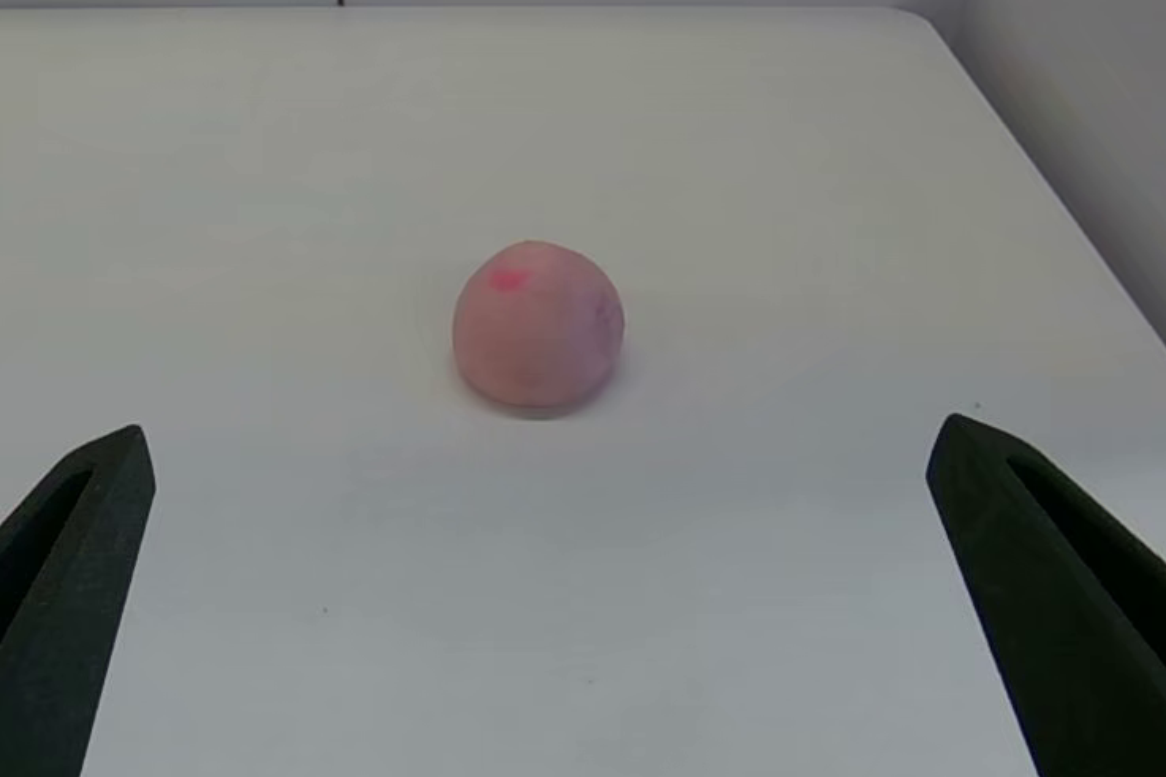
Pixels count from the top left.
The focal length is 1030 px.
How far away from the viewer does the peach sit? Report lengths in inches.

Roughly 14 inches from the viewpoint.

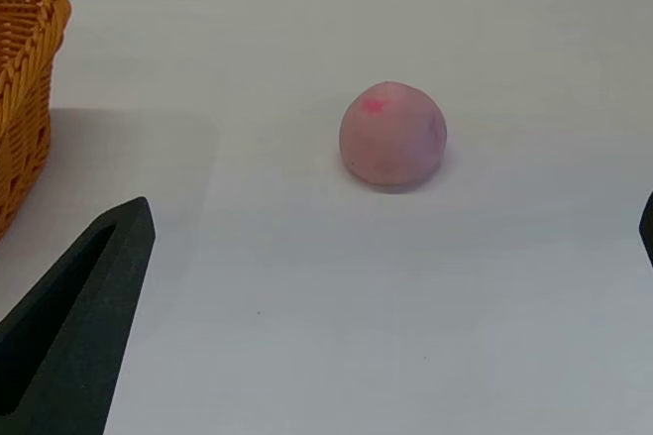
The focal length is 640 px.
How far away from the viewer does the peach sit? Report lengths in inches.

Roughly 14 inches from the viewpoint.

